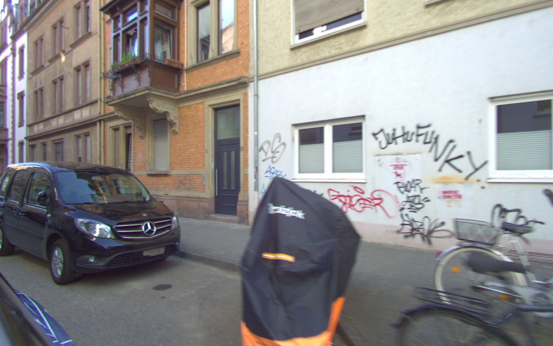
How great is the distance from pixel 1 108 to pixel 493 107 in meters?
32.9

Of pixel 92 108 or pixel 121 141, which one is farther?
pixel 92 108

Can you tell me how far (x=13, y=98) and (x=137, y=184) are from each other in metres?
24.0

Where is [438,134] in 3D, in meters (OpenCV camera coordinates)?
(2.93, -0.67, 5.29)

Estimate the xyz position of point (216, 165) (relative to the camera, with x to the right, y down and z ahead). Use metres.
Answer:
(-1.83, -0.22, 8.88)

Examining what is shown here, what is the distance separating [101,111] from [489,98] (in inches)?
552

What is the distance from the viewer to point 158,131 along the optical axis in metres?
10.7

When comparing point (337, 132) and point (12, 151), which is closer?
point (337, 132)

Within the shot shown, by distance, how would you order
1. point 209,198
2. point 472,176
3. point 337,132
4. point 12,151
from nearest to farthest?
1. point 472,176
2. point 209,198
3. point 337,132
4. point 12,151

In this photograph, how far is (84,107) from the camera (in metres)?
14.3

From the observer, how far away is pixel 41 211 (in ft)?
14.5

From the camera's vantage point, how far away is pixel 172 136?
9.93 m

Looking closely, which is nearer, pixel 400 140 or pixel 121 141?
pixel 400 140

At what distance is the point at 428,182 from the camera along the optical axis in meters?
5.37

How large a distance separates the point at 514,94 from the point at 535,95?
10.3 inches

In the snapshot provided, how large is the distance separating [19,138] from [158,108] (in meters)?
19.1

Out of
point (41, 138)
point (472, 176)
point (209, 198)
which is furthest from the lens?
point (41, 138)

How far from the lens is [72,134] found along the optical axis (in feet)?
49.2

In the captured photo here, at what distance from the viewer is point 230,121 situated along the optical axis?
31.8ft

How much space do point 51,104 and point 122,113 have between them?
10400 mm

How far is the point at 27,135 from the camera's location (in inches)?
778

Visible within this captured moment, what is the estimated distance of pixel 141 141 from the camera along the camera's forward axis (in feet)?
36.5

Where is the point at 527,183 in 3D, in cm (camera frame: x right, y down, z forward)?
(391, 16, 458)
